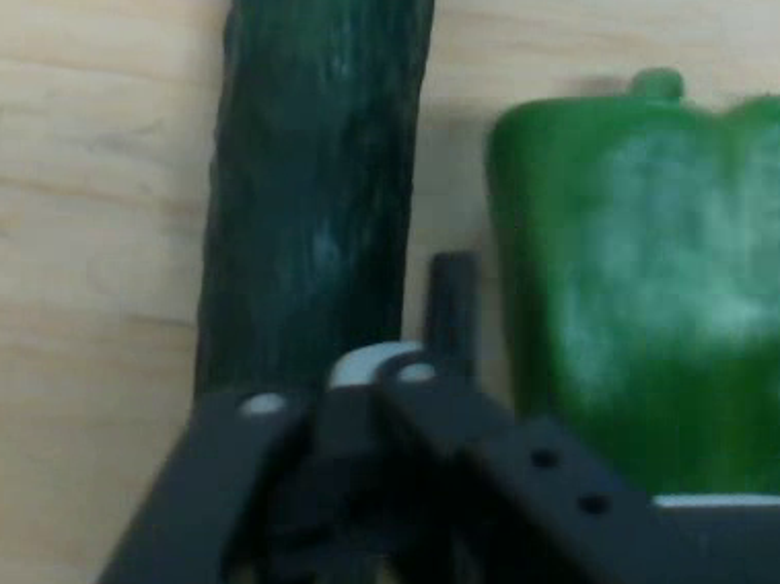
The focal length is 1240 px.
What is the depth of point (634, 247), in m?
0.185
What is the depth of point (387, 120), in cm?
23.7
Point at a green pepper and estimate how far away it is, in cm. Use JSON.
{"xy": [688, 288], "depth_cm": 18.3}
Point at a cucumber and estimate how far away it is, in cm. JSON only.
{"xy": [328, 58], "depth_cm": 23.3}
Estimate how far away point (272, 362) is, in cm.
22.0
